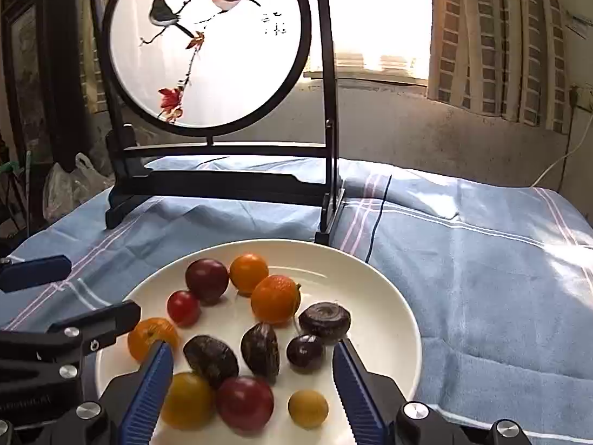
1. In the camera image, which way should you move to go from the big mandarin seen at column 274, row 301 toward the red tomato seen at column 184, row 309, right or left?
left
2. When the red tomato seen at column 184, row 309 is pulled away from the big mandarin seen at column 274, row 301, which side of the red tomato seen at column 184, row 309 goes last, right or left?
right
